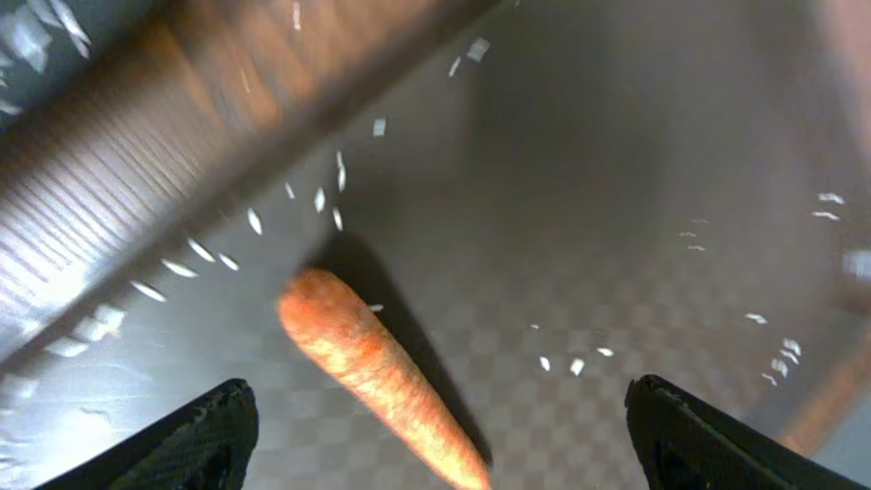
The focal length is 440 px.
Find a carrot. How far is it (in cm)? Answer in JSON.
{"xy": [336, 332], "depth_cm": 15.1}
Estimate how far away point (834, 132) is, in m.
0.25
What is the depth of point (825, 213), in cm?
26.1
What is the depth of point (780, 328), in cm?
26.5
